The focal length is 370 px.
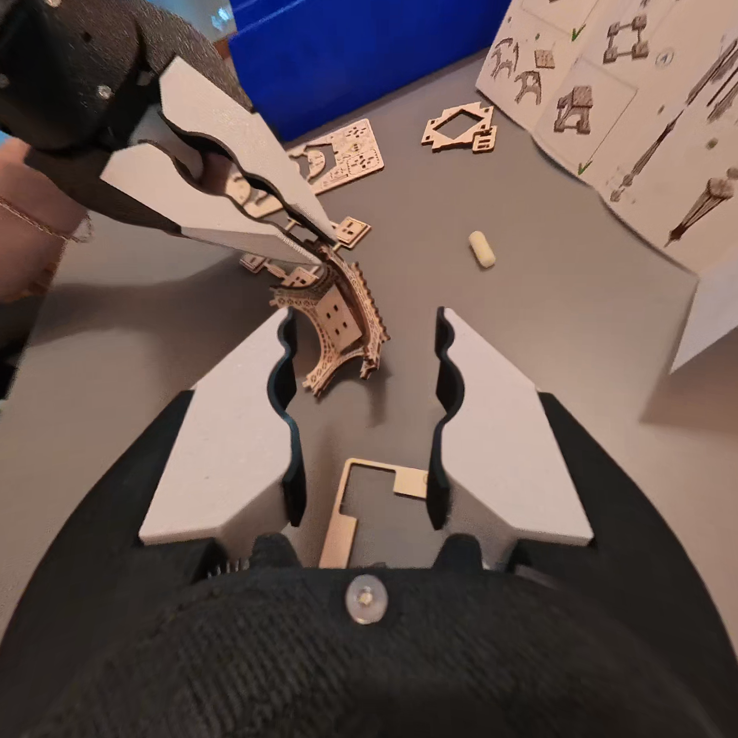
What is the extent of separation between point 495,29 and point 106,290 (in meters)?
0.460

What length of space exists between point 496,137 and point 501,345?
0.193m

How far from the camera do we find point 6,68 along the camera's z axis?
0.144 m

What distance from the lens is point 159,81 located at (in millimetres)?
151

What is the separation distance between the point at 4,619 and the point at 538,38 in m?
0.519

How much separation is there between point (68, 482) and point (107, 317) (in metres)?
0.150

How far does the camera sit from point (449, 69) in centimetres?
35.3

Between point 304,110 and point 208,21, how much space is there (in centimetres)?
51.1

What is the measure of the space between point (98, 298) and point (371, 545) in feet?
1.142

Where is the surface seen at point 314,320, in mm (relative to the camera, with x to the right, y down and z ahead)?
(-32, -30, 217)

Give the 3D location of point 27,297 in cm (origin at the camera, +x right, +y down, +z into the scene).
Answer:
(-44.5, -9.5, 47.2)

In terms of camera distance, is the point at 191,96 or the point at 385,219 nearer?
the point at 191,96

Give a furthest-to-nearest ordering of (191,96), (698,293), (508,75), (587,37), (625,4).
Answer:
(508,75) → (587,37) → (625,4) → (698,293) → (191,96)

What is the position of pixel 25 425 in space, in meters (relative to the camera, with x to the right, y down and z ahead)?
(-0.276, 0.044, 0.299)

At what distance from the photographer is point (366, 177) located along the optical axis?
0.314 metres

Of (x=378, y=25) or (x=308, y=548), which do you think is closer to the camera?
(x=308, y=548)

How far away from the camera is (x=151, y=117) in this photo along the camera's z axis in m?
0.176

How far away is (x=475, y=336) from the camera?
0.113 meters

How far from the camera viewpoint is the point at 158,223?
0.158 metres

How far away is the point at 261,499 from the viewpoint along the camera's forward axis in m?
0.068

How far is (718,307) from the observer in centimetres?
14.7

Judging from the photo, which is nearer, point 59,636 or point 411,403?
point 59,636

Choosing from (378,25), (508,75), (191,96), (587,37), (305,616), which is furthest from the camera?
(378,25)
